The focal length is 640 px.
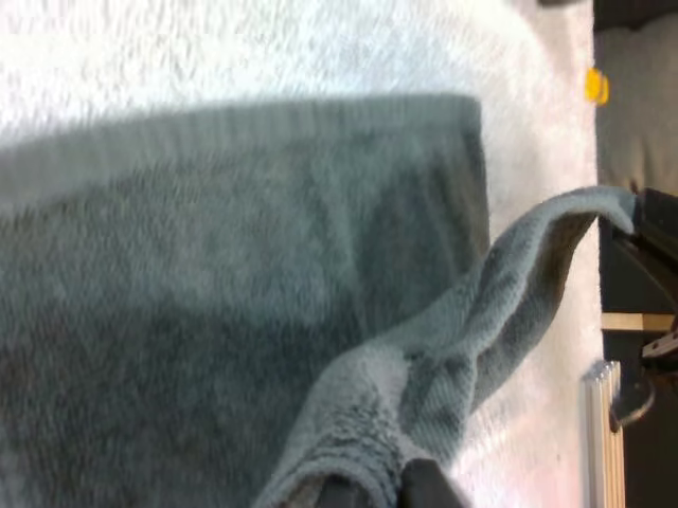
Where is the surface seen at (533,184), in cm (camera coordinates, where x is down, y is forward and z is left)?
(-5.0, 40.1, -11.2)

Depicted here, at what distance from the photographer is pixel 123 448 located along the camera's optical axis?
0.496 ft

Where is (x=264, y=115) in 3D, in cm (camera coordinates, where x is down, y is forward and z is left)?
(-4.4, 19.1, 2.6)

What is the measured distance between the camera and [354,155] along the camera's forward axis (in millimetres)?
231

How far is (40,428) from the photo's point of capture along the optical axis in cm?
13.5

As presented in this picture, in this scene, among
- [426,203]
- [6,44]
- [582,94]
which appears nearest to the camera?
[6,44]

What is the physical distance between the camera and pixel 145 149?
6.12 inches

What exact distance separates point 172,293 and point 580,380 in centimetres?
41.3

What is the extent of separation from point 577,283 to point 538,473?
0.502 ft

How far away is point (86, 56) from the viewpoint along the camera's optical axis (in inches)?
5.58

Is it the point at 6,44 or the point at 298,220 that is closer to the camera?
the point at 6,44

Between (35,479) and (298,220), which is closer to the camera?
(35,479)

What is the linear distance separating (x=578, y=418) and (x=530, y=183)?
0.205m

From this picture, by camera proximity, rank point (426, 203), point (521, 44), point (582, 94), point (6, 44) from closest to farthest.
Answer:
1. point (6, 44)
2. point (426, 203)
3. point (521, 44)
4. point (582, 94)

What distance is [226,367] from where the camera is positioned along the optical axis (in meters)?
0.179

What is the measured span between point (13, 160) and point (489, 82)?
263 mm

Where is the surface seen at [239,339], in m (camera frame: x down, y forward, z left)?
(0.021, 0.183, 0.032)

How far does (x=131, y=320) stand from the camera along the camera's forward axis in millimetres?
153

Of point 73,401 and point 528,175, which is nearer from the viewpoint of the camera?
point 73,401

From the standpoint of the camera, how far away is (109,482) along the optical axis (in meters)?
0.148

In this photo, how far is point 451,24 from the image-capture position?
0.978 feet

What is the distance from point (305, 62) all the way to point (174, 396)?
0.111 metres

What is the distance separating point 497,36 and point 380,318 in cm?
18.7
